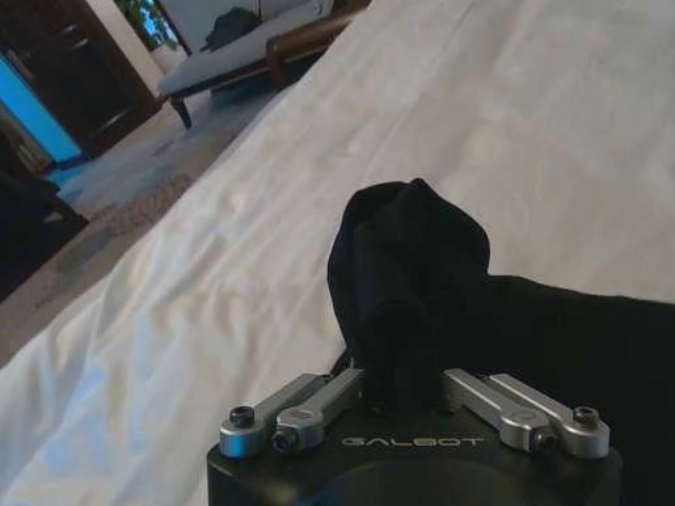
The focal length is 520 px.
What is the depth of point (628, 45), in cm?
52.5
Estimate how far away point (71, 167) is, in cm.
450.8
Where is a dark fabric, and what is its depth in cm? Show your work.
Pixel: (237, 22)
Opposite edges: (205, 40), (254, 13)
Size in pixels = sqrt((254 - 205)**2 + (40 - 13)**2) = 56 px
Physical size ~ 40.7 cm
Depth = focal length * physical size / size in pixels = 520 * 40.7 / 56 = 377.9 cm
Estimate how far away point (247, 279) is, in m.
0.50
